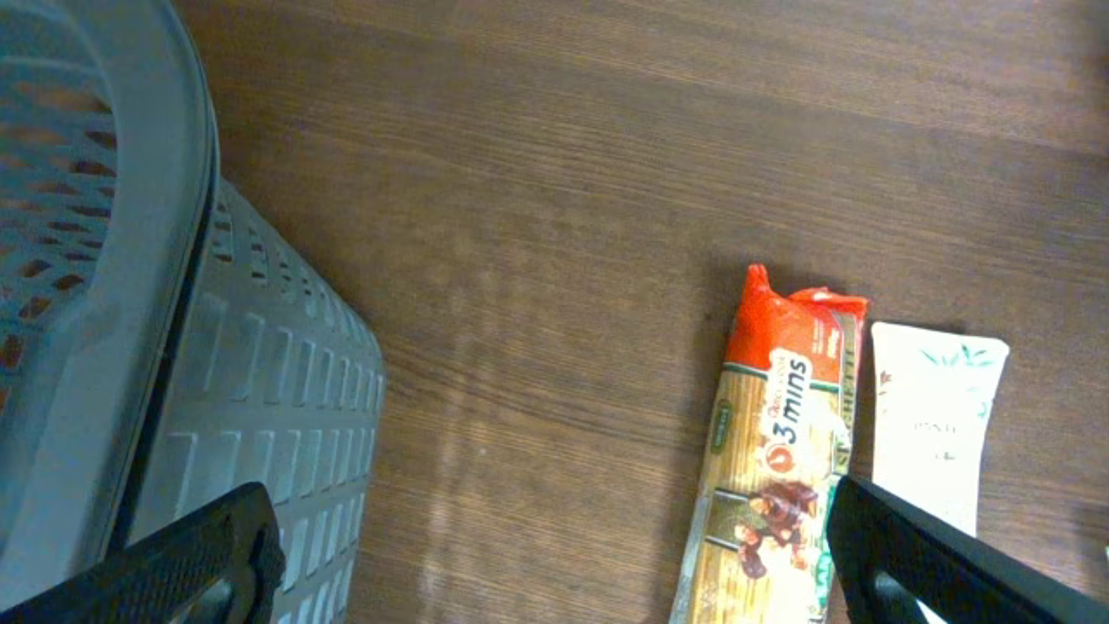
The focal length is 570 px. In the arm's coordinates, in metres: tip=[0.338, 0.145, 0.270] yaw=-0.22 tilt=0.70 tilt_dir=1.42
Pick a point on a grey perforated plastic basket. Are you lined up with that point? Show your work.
Grey perforated plastic basket: at (194, 373)
Going straight down, the gripper lands at: (578, 468)
Error right in the image ≈ -0.098 m
Error up in the image ≈ 0.028 m
Image right, in the arm's axes = (cos(yaw), sin(yaw)) = (cos(-0.22), sin(-0.22)) = (0.976, -0.218)
Image up, in the arm's axes = (-sin(yaw), cos(yaw)) = (0.218, 0.976)
Move = error right × image right + error up × image up = -0.098 × (0.976, -0.218) + 0.028 × (0.218, 0.976) = (-0.090, 0.049) m
New position = tip + move = (0.338, 0.145) + (-0.090, 0.049) = (0.248, 0.194) m
Length of the move = √((-0.090)² + 0.049²) = 0.102 m
Lined up (within 0.02 m)? 0.102 ≥ 0.02, so no
